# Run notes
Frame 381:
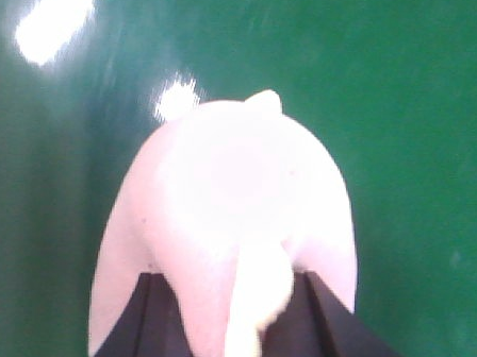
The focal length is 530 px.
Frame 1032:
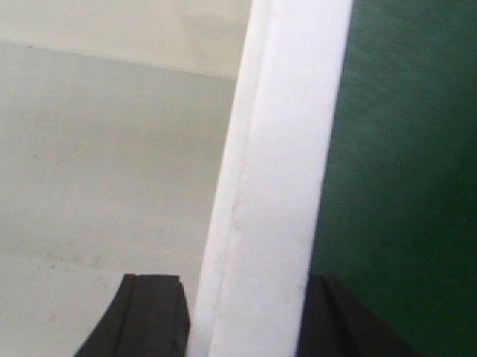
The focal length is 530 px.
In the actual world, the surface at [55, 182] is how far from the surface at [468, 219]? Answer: 246 mm.
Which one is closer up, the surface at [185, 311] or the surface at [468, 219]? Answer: The surface at [185, 311].
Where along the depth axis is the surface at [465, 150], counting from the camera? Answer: 334 mm.
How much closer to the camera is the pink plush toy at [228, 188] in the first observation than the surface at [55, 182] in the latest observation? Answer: 192 mm.
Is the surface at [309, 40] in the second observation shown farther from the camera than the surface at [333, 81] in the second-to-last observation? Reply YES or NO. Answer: NO.
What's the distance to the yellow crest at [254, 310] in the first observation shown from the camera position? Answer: 95 mm.
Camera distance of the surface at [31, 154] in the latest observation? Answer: 301 mm.
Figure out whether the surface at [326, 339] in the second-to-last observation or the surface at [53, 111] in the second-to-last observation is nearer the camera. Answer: The surface at [326, 339] in the second-to-last observation.
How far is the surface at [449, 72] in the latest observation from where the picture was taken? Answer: 343 mm.
